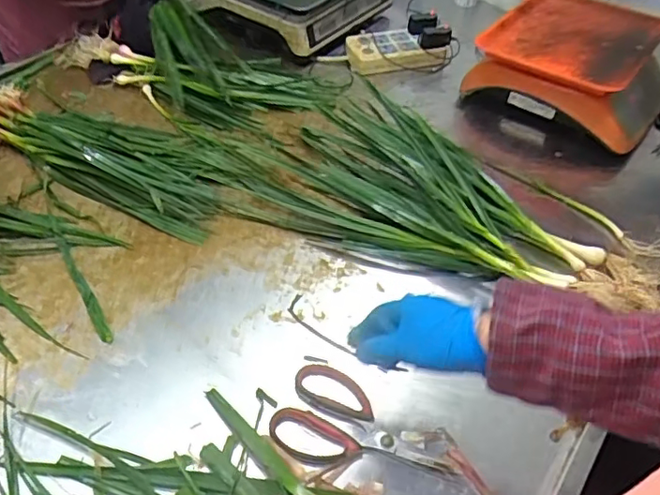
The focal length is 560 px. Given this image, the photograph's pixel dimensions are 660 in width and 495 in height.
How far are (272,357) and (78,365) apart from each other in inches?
8.66

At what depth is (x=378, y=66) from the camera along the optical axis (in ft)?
3.53

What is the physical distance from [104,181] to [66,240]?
110 millimetres

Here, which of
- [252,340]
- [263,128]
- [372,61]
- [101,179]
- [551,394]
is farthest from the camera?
[372,61]

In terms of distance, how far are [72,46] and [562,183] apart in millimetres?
917

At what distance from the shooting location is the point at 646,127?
0.98 m

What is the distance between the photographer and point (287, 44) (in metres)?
1.09

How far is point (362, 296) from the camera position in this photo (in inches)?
27.91

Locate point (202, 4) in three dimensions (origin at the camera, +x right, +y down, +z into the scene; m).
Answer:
(-0.263, -0.502, 1.147)

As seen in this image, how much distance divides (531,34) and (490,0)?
370 mm

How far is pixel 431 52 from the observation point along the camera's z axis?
3.596 ft

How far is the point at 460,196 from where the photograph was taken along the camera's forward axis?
807 millimetres

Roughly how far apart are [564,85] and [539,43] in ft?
0.34

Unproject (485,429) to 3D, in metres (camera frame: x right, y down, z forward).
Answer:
(0.162, 0.191, 0.598)

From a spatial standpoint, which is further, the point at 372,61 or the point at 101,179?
the point at 372,61

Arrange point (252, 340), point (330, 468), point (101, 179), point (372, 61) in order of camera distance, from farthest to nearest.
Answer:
1. point (372, 61)
2. point (101, 179)
3. point (252, 340)
4. point (330, 468)

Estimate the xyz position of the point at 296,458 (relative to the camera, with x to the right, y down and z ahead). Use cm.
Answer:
(-3.4, 21.1, 56.1)

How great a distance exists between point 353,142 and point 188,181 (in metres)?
0.26

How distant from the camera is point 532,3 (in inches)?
39.79

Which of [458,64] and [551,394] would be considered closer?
[551,394]

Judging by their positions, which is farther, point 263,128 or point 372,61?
point 372,61

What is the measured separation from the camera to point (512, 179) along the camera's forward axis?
0.87 metres

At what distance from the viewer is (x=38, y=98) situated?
38.28 inches
